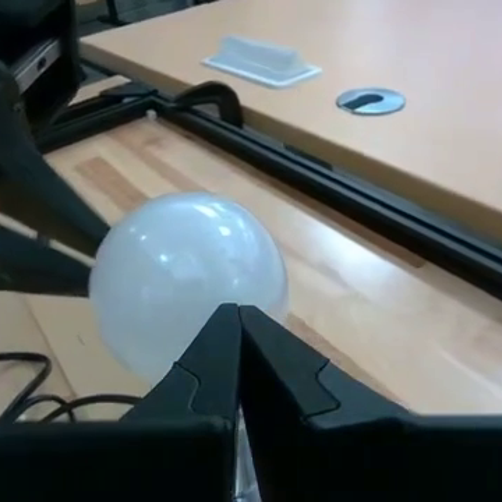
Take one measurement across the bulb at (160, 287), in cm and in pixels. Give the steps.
Actual size ≈ 5.7 cm
Edges: (98, 318), (269, 234)
Size in the image = √((269 − 98)² + (318 − 234)²) = 191 px
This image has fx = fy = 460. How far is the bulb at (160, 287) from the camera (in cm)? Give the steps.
Distance = focal length × actual size / size in the image = 460 × 5.7 / 191 = 13.7 cm
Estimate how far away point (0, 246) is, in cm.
14.2
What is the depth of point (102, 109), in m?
0.59
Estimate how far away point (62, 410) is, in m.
0.26
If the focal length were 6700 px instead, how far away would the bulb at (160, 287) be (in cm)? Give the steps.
Distance = focal length × actual size / size in the image = 6700 × 5.7 / 191 = 199.9 cm
